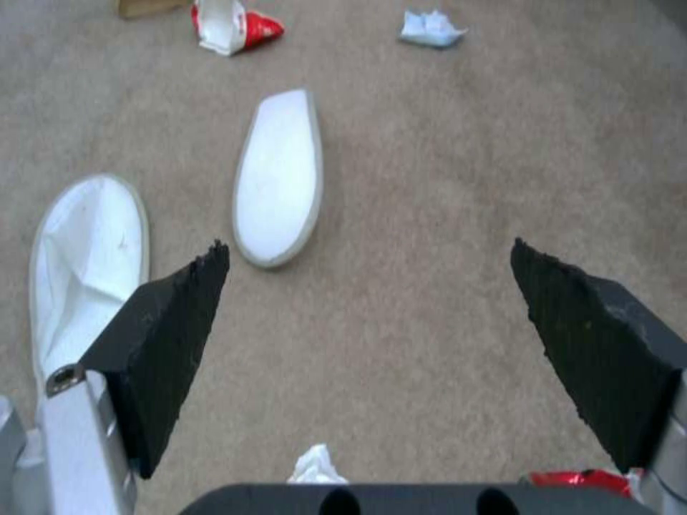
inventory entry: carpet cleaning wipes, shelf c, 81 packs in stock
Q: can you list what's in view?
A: there are two white slipper-like items, some crumpled red and white pieces, a pale blue crumpled piece, a crumpled white piece, a bit of something tan at the top edge, and the gripper with its black pads.
Q: Report the depth value at the spot at column 265, row 464. In inches, please. Leave out the unit.
A: 11.1
Q: What is the depth separation between the white tissue at pixel column 314, row 464 and the spot at column 671, row 294, the farther of the two, in inches? Leave out the unit.
A: 5.4
Q: Can you tell how far the spot at column 620, row 114 is from the camera, in inches? Leave out the unit.
A: 22.8
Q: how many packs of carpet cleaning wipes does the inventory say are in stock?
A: the inventory says there are 81 packs in stock.
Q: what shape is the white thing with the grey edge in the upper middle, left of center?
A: it's a long, flat shape with a rounded end, a bit like a shoe sole.
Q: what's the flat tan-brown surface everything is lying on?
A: it looks like a carpeted floor.
Q: Quick check: how far is the spot at column 273, row 40 from the white tissue at pixel column 314, row 464, in inches? Leave out the unit.
A: 23.1
